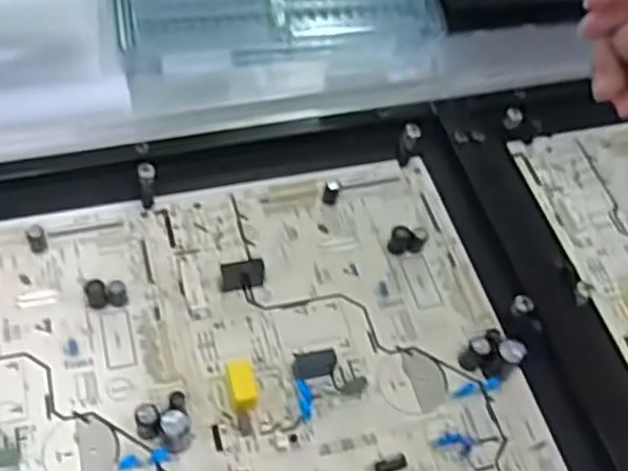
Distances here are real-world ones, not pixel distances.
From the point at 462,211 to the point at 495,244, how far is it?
26 millimetres

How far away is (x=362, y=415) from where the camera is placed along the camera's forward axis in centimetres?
31.6

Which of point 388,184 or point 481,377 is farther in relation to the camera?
point 388,184

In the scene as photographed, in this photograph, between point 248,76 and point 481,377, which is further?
point 248,76

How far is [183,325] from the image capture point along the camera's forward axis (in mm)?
329

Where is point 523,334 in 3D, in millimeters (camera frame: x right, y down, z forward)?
(93, 45, 339)

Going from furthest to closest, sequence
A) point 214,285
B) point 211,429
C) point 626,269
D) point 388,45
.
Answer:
1. point 388,45
2. point 626,269
3. point 214,285
4. point 211,429

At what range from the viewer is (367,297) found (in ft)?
1.145

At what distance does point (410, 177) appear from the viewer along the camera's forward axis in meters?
0.395

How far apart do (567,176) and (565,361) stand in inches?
4.51

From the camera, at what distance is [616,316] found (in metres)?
0.361

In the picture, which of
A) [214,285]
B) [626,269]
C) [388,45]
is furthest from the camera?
[388,45]

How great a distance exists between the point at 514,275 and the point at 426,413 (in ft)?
0.275

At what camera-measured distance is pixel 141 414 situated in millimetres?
286

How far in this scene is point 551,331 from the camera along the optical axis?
1.127 feet

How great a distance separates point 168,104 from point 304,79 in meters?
0.077

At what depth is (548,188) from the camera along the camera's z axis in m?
0.401

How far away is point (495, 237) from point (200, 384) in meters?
0.162

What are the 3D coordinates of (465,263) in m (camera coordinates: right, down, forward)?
(0.073, 0.014, 0.366)

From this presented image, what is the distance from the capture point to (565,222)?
38.6cm

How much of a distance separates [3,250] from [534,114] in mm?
284

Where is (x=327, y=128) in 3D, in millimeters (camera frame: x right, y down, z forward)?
(7, -58, 406)

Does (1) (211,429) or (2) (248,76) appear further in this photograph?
(2) (248,76)
